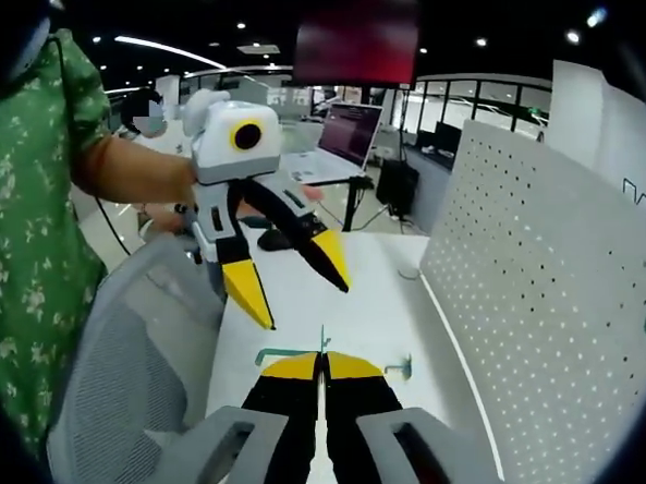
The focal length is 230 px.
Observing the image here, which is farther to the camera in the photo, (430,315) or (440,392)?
(430,315)

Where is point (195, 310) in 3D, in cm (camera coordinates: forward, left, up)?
(32.4, 20.8, -11.1)

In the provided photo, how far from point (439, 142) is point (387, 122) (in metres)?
3.73

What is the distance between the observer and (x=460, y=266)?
1.231ft

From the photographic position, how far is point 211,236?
151mm

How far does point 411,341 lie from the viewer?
36.4cm

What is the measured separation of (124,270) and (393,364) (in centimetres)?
42.1

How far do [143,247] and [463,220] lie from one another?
0.53 metres

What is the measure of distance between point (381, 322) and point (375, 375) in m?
0.35

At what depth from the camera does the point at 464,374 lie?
0.984ft

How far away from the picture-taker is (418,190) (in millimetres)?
2362

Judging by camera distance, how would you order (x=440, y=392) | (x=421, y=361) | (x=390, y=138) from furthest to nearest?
(x=390, y=138)
(x=421, y=361)
(x=440, y=392)

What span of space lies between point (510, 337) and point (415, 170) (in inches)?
96.25

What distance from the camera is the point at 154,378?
197mm

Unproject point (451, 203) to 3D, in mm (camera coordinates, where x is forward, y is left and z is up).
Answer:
(407, -258, 78)

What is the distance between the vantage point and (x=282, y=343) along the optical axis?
0.34 meters

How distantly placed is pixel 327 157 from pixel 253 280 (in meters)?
0.81

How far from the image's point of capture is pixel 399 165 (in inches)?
97.46

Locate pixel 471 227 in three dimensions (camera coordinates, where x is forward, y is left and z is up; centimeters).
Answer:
(34.9, -26.3, 2.7)

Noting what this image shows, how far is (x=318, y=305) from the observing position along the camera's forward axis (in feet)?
1.38

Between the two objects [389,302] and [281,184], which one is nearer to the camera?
[281,184]

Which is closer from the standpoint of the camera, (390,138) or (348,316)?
(348,316)

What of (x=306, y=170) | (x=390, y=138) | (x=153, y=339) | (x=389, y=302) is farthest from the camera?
(x=390, y=138)
